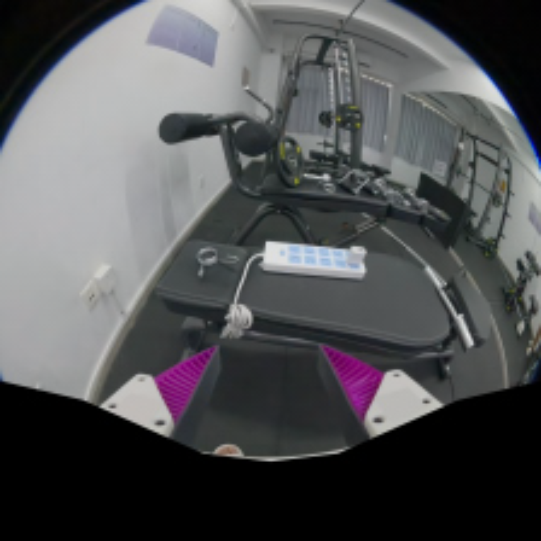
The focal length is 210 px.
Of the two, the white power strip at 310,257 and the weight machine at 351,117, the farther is the weight machine.
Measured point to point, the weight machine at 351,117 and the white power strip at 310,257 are 195.3 centimeters apart.
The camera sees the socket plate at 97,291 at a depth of 63.6 centimeters.
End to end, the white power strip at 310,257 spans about 28.7 centimeters.
